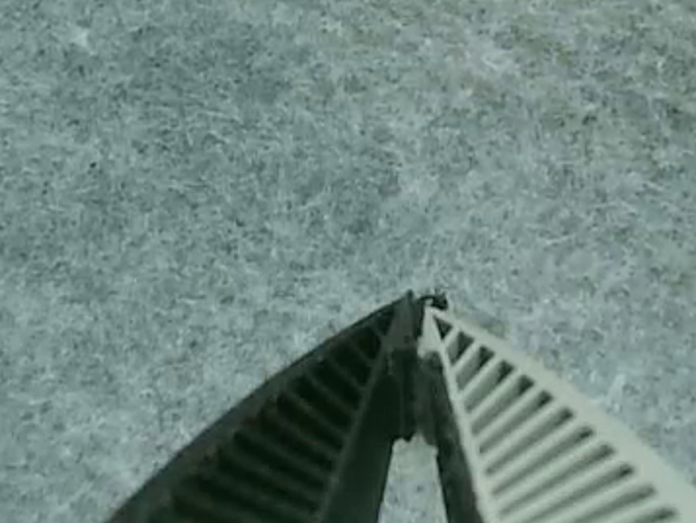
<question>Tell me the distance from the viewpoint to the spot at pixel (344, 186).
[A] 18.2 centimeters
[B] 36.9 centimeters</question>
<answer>[A]</answer>
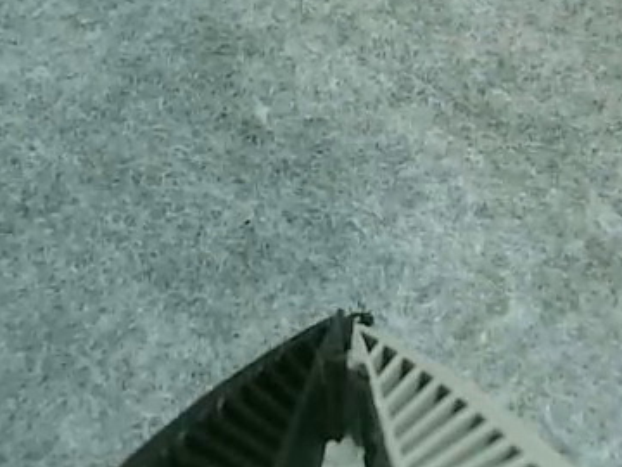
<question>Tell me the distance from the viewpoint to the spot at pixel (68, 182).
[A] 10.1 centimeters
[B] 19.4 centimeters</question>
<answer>[B]</answer>
